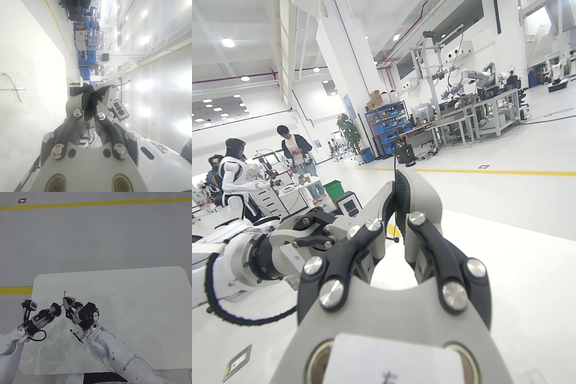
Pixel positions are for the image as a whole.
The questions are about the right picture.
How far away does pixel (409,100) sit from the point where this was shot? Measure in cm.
557.7 centimeters.
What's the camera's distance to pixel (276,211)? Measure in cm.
315.0 centimeters.
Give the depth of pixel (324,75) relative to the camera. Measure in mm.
5873 millimeters.
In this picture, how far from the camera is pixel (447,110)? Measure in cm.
363.3 centimeters.
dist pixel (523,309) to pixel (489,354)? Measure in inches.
12.0 inches.
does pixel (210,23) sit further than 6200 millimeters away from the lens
No.
